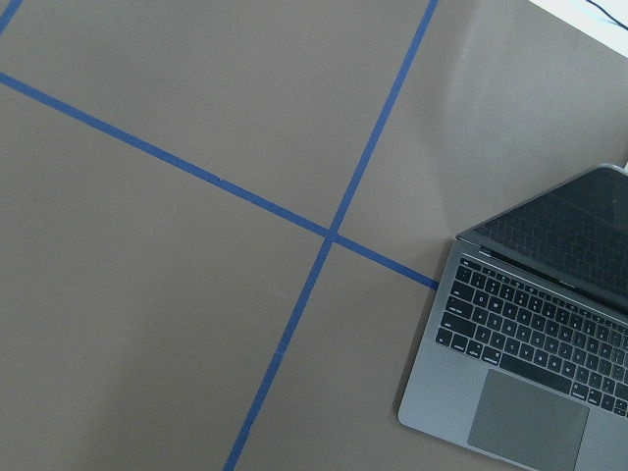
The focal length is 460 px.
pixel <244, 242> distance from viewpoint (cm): 48.8
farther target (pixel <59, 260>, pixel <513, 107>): pixel <513, 107>
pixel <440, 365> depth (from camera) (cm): 50.1
